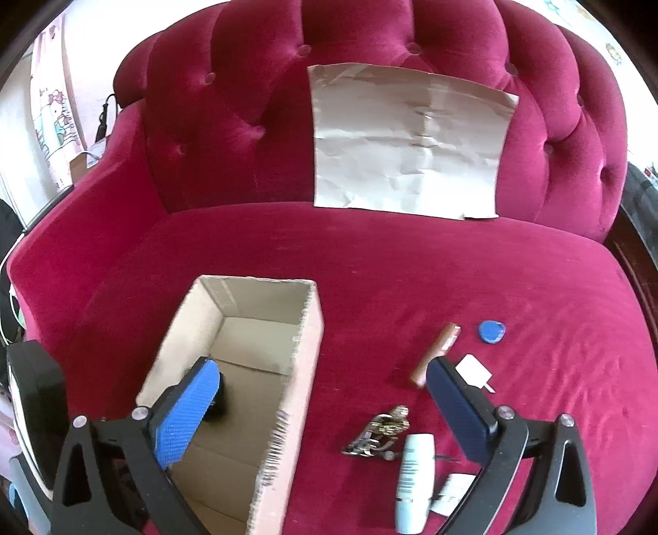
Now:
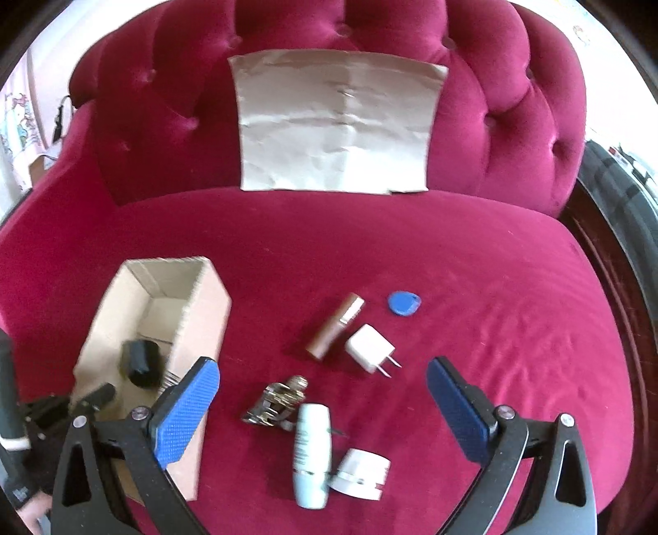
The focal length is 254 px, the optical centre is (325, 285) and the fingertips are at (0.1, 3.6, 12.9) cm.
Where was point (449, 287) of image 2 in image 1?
[526, 315]
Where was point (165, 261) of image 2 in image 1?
[255, 280]
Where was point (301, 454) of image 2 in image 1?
[407, 483]
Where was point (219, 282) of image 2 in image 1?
[318, 306]
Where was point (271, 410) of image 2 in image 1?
[373, 441]
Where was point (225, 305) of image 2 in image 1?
[319, 330]
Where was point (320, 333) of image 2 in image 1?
[423, 362]
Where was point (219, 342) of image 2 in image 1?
[313, 369]
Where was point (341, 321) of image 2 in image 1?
[443, 349]
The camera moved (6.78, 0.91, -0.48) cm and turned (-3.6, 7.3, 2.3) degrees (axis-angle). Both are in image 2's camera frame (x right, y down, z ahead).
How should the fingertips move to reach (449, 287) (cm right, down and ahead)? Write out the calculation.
Same point in image 1: (526, 315)
Lens distortion: too large to triangulate
Estimated depth ≈ 26.6 cm
Right of the camera ≈ 14.3 cm
Down from the camera ≈ 0.3 cm
From the fingertips = (right, down, depth) - fingertips = (14.3, 0.3, 26.6) - (0.1, 3.6, 12.9) = (14.2, -3.3, 13.7) cm
Would closing now pinch that exact spot? no
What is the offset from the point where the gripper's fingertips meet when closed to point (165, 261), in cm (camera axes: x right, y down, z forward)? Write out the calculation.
Same point in image 1: (255, 280)
Lens distortion: too large to triangulate
Estimated depth ≈ 20.5 cm
Right of the camera ≈ -15.1 cm
Down from the camera ≈ -2.3 cm
From the fingertips = (right, down, depth) - fingertips = (-15.1, -2.3, 20.5) - (0.1, 3.6, 12.9) = (-15.2, -5.9, 7.6) cm
Would closing now pinch that exact spot? no
